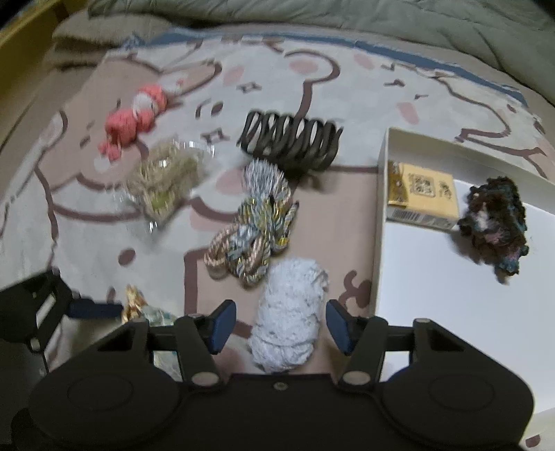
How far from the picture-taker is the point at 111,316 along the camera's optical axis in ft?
0.574

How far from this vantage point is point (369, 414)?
43 mm

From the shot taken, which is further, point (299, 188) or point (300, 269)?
point (299, 188)

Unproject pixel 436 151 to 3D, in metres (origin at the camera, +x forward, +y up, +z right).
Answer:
(0.219, 0.091, 0.157)

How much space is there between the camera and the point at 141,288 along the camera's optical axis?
20.8 centimetres

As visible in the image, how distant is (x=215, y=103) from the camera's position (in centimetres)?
30.4

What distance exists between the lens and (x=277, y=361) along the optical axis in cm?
15.6

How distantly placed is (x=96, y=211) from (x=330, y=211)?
0.269 m

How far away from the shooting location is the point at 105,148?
283 mm

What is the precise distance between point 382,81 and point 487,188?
230 mm

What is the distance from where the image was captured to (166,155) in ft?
0.752

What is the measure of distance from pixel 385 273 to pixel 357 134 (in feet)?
0.540

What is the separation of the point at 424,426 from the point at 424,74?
1.582 feet

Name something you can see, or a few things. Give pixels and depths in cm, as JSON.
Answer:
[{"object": "white box", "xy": [381, 194], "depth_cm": 20.0}, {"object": "cartoon-bear blanket", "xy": [347, 83], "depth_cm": 31.0}]

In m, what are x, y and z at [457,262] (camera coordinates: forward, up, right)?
(0.202, -0.021, 0.164)

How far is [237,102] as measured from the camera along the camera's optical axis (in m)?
0.301

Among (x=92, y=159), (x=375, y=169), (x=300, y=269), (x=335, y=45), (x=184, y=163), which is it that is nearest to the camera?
(x=300, y=269)

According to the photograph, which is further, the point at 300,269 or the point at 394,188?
the point at 394,188
